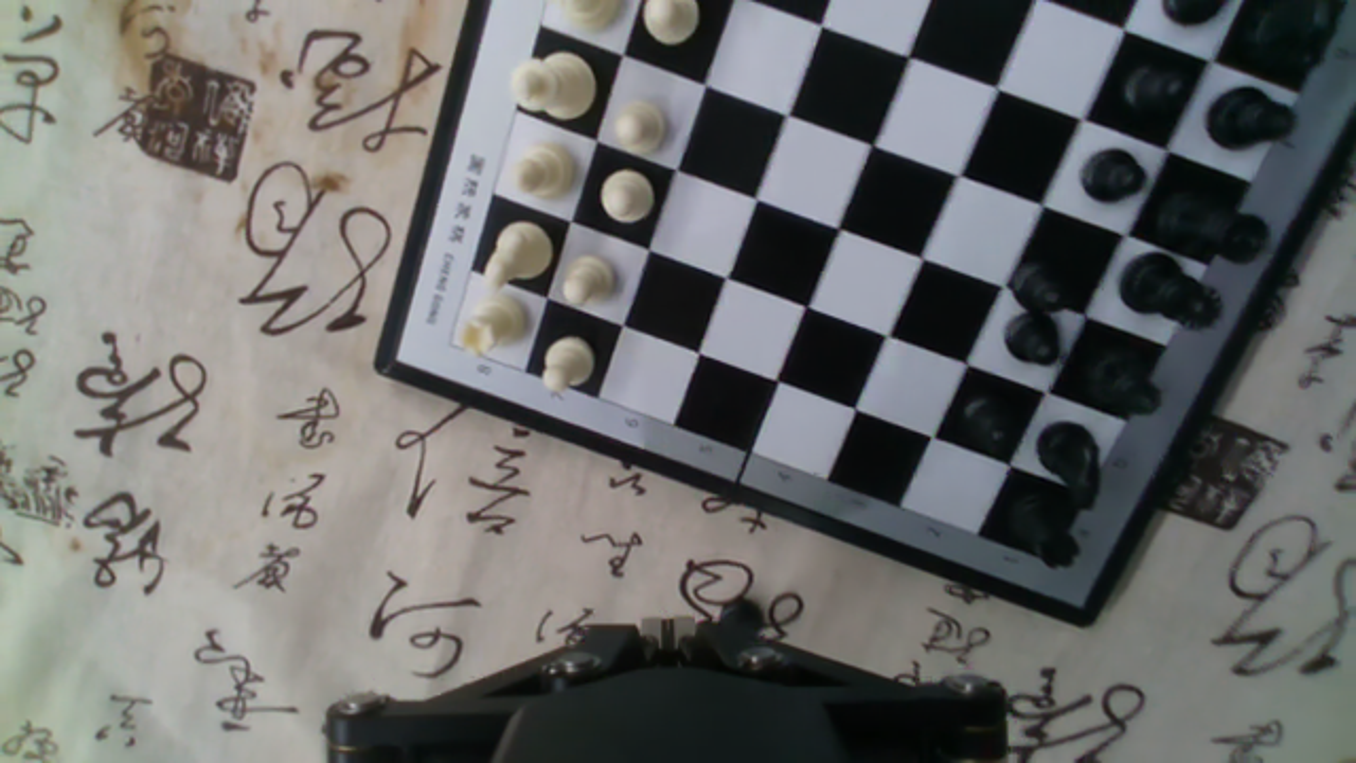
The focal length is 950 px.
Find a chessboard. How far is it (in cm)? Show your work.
Pixel: (850, 251)
Opposite edges: (460, 44), (1250, 329)
Size in pixels = sqrt((1250 - 460)^2 + (329 - 44)^2) = 840 px
Physical size: about 21.8 cm
Depth = focal length * physical size / size in pixels = 950 * 21.8 / 840 = 24.7 cm
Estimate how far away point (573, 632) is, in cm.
31.0
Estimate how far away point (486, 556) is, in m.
0.30
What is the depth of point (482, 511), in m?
0.30
